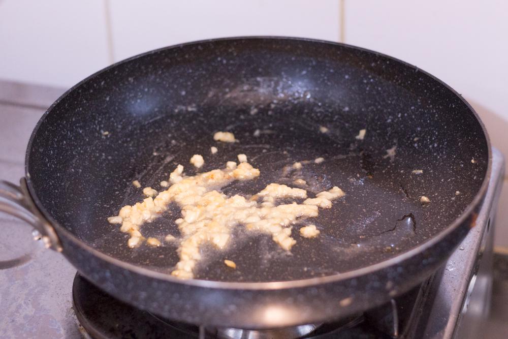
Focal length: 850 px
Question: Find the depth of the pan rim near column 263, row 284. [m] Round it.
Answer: Maybe 0.50 meters.

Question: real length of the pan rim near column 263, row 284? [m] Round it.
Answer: 0.28 meters.

